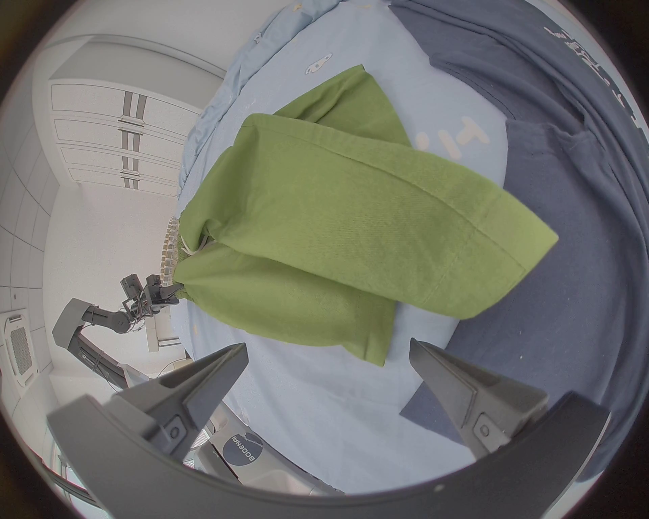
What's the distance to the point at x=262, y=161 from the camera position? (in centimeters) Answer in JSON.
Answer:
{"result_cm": 16.9}
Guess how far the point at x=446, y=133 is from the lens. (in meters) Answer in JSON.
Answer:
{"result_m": 0.085}
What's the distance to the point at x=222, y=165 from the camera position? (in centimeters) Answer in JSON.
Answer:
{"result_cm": 17.6}
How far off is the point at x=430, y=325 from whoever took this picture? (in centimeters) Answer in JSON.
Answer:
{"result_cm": 9.0}
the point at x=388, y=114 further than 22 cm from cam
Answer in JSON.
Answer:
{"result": false}
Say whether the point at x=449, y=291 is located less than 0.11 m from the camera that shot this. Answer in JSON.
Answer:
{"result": true}
